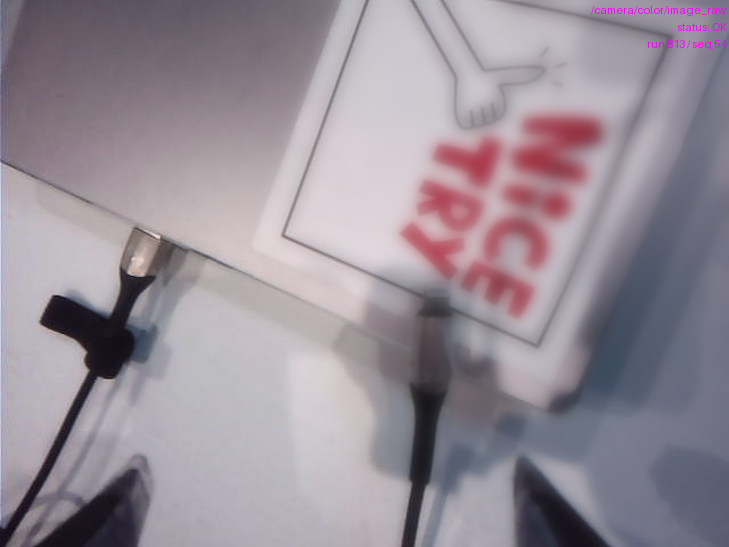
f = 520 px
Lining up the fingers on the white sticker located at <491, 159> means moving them 1.5 inches to the right and 1.7 inches up.
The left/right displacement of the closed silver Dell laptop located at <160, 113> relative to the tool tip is 2.4 inches to the left.
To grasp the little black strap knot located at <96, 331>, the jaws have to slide left.
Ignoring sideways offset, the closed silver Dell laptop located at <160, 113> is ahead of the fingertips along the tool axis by 4.2 inches.
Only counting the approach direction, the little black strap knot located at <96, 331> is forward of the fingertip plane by 3.6 inches.
